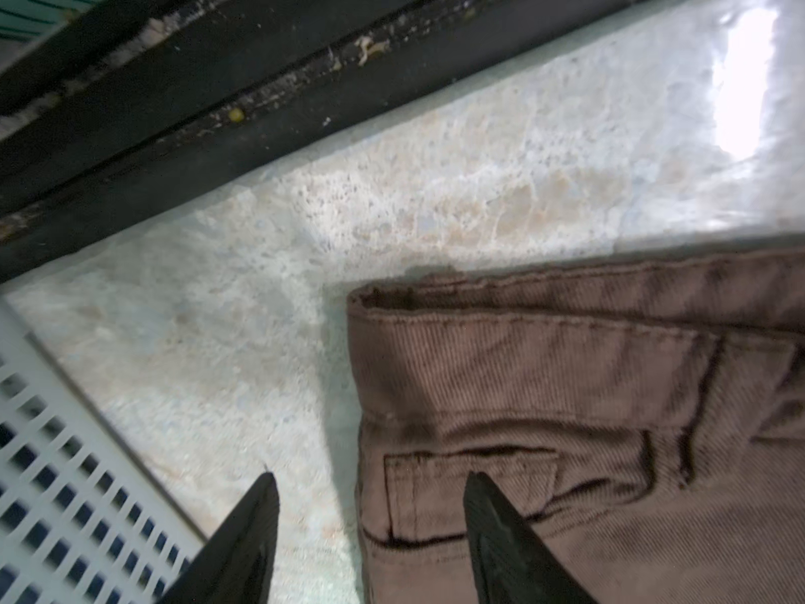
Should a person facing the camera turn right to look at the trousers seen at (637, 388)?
no

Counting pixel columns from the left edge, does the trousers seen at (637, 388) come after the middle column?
yes

